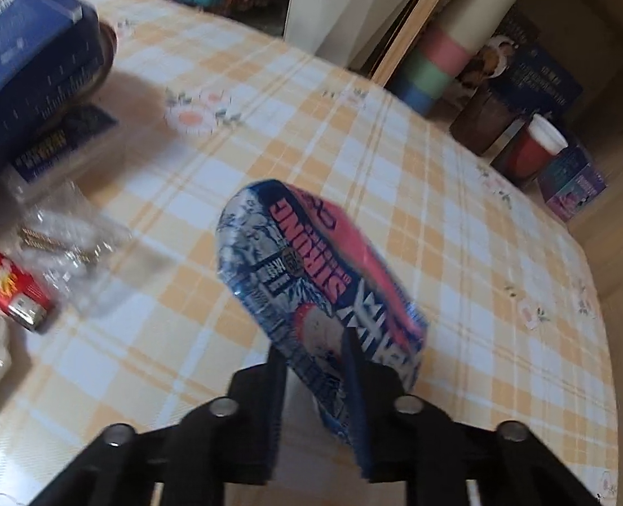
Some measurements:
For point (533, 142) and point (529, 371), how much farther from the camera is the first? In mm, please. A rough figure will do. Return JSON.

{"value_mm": 167}

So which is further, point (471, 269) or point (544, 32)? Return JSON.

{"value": "point (544, 32)"}

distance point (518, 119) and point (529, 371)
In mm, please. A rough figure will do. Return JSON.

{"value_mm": 382}

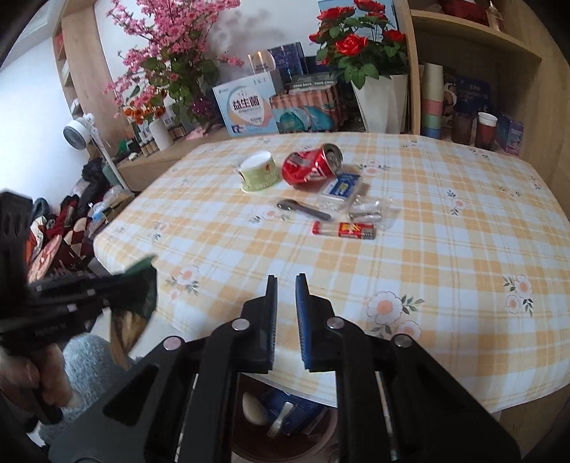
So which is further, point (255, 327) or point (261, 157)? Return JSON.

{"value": "point (261, 157)"}

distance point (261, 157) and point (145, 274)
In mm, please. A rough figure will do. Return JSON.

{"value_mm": 332}

